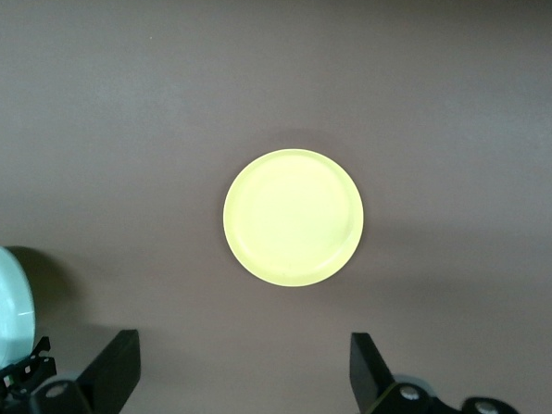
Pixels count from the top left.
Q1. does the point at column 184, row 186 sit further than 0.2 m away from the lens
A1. Yes

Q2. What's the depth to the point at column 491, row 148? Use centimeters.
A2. Approx. 47.3 cm

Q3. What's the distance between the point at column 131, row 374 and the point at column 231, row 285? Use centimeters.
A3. Approx. 36.8 cm

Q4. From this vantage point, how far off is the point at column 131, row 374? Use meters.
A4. Approx. 0.142 m

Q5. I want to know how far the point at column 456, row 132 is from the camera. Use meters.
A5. Approx. 0.472 m

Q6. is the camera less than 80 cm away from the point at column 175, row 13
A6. Yes

